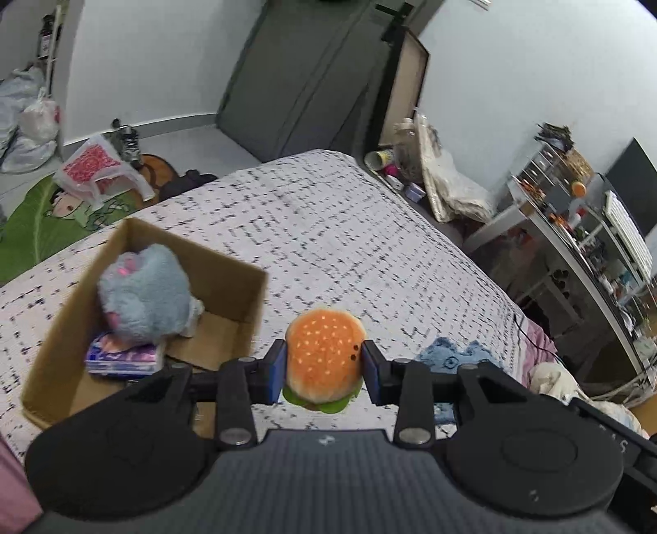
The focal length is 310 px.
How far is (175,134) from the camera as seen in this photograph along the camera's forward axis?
49.62 inches

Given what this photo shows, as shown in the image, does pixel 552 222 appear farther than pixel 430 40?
No

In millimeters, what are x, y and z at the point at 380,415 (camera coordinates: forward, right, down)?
(321, 62, 162)

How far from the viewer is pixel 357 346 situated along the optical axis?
0.143 metres

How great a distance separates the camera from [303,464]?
5.2 centimetres

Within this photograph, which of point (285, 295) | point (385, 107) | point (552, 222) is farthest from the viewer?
point (385, 107)

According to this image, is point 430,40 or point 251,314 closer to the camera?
point 251,314

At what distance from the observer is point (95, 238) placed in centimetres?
28.7

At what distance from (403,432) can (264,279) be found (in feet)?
0.728

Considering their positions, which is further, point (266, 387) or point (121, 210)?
point (121, 210)

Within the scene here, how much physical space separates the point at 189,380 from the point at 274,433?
0.127 ft

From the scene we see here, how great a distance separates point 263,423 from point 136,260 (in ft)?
0.630

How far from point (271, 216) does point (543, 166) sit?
89.0cm

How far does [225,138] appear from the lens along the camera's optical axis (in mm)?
1447

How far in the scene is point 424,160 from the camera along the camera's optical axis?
32.79 inches

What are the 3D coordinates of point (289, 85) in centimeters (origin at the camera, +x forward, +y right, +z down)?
(121.2, -16.9, -87.1)

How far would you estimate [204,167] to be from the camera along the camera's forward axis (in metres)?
1.216

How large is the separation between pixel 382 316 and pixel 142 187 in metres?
0.921

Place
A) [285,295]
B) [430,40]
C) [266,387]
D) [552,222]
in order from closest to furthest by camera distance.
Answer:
[266,387] → [285,295] → [552,222] → [430,40]

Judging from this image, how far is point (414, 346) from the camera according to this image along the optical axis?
0.421m

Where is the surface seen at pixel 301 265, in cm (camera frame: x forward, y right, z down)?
(43.3, -3.4, -1.2)

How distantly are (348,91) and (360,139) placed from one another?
1.479 ft

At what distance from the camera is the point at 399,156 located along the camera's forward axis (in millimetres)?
921
